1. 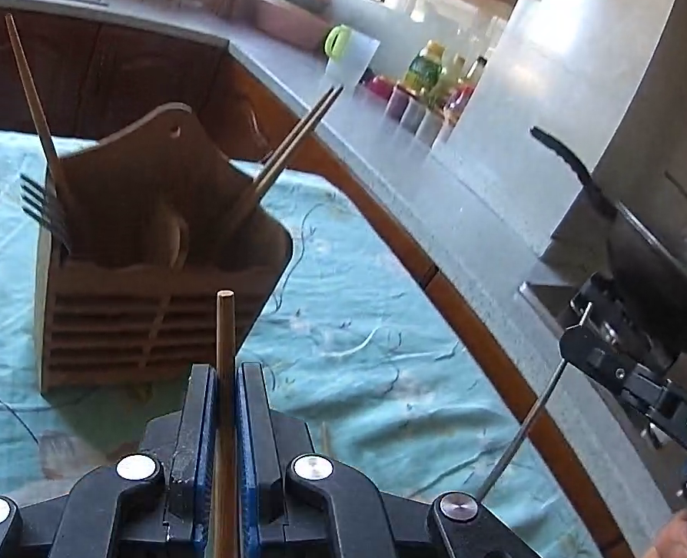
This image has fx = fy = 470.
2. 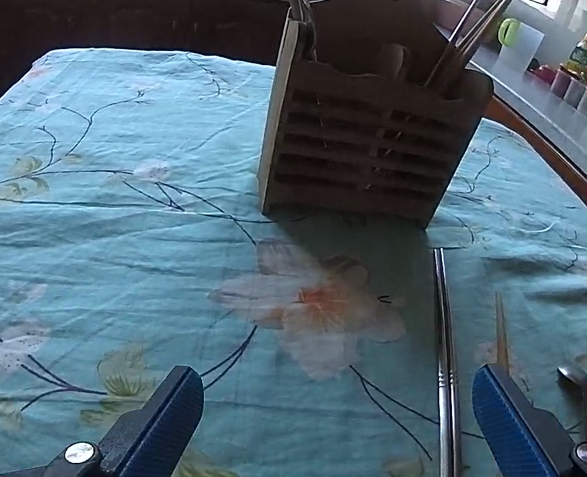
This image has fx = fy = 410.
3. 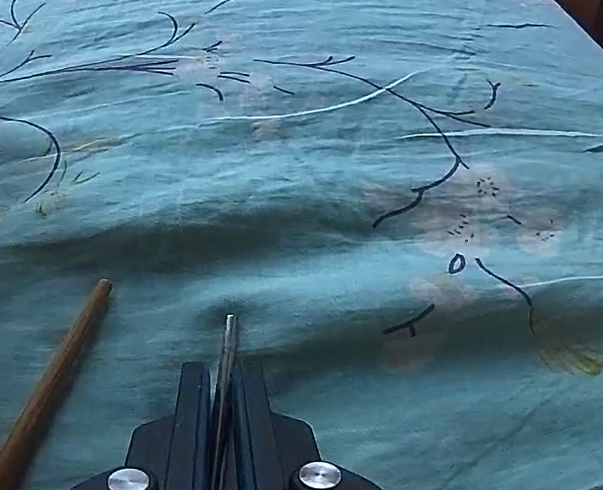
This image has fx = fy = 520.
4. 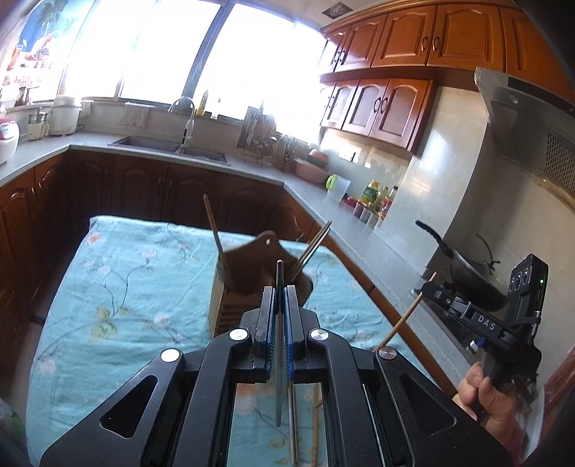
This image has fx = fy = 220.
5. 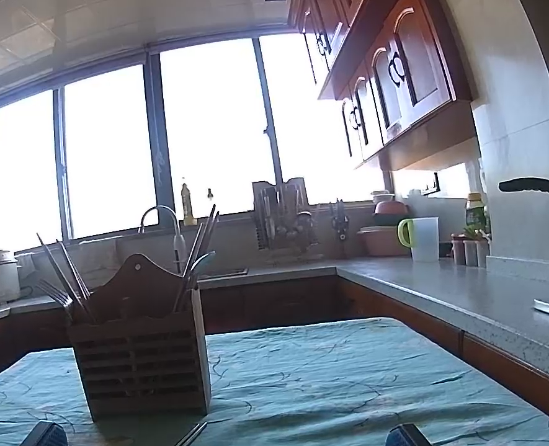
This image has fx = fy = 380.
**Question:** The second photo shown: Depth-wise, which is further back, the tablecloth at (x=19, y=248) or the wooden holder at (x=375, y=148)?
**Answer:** wooden holder

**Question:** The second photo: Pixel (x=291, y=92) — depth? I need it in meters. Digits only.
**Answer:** 0.246

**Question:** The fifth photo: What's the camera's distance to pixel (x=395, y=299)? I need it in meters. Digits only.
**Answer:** 0.793

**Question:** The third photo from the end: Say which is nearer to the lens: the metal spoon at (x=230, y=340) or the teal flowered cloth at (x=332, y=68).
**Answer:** metal spoon

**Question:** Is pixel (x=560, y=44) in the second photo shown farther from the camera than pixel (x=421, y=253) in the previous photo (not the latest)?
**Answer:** yes

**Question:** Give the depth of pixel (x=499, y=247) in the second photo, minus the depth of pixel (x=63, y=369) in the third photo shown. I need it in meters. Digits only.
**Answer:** 0.214

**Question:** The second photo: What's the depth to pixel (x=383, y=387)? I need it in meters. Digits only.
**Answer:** 0.205

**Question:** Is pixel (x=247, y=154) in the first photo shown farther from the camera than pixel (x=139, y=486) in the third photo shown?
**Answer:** yes

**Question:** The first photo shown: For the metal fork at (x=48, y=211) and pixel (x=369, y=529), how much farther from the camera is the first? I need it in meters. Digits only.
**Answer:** 0.125

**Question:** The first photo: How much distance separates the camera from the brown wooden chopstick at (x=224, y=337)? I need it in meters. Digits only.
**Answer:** 0.128

